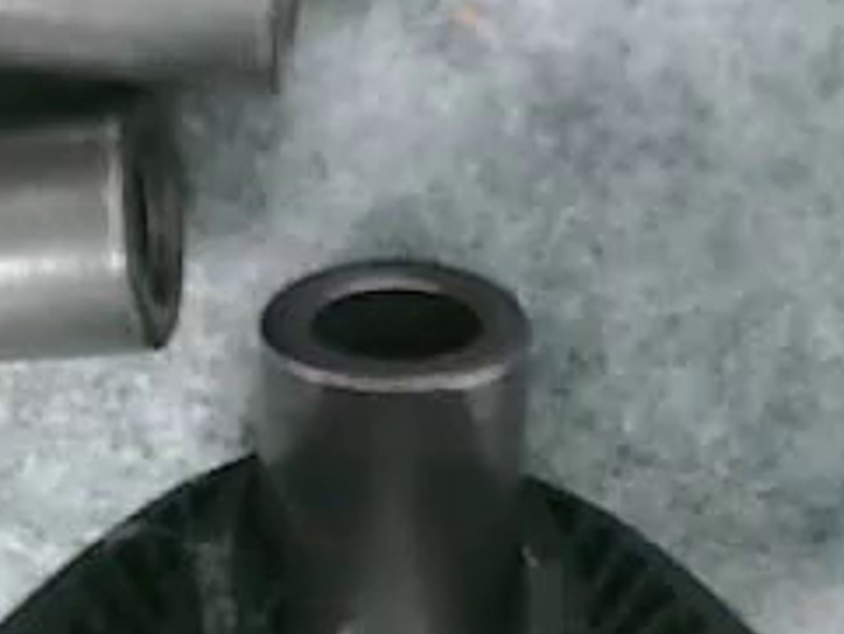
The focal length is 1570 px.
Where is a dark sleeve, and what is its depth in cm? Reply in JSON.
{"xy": [393, 422], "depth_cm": 9.9}
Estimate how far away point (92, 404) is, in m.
0.12
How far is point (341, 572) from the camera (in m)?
0.10
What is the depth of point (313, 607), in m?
0.11
